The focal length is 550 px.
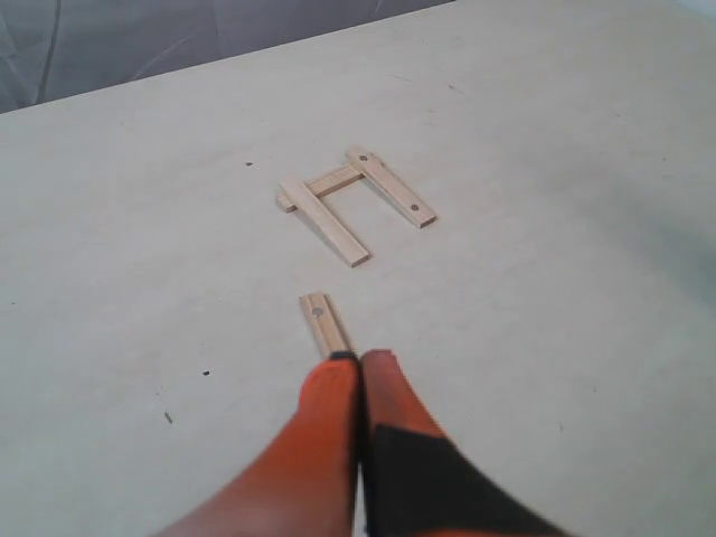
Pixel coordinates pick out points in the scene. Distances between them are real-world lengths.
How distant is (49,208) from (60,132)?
4.37 inches

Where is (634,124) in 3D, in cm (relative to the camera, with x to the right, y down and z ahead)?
(30.2, -12.9, 60.1)

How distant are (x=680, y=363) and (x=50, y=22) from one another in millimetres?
726

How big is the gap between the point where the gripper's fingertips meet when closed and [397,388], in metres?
0.02

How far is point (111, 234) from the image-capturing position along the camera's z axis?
453mm

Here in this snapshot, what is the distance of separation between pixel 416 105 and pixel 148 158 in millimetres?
286

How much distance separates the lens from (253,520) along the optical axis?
61 millimetres

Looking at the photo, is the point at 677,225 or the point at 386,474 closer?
the point at 386,474

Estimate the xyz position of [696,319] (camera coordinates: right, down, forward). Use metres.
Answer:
(0.258, 0.057, 0.422)

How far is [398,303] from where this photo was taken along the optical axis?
0.42 meters

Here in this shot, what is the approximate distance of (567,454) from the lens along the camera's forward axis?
34.3 cm

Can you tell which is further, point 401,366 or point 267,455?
point 401,366

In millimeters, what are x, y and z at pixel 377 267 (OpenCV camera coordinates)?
(17, 19, 441)

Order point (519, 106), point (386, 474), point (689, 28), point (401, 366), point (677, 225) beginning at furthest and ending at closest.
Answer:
point (689, 28), point (519, 106), point (677, 225), point (401, 366), point (386, 474)

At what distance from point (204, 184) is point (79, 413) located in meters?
0.22

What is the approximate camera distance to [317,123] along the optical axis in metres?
0.58

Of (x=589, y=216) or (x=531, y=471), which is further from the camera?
(x=589, y=216)

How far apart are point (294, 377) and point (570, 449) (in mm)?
180

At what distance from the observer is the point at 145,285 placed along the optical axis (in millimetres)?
418

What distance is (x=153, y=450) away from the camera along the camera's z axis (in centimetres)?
33.3

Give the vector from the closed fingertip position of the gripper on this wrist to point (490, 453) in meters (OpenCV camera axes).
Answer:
(0.081, 0.097, 0.222)

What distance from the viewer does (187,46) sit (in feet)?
2.46

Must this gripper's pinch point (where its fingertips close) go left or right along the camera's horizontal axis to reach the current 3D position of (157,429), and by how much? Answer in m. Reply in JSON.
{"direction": "left", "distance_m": 0.124}

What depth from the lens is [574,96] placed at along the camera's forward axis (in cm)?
63.6

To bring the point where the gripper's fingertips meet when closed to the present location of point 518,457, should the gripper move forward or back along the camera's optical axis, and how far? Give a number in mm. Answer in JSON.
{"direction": "forward", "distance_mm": 221}

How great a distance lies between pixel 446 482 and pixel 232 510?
0.088 ft

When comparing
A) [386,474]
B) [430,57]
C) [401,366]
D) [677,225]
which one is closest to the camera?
[386,474]
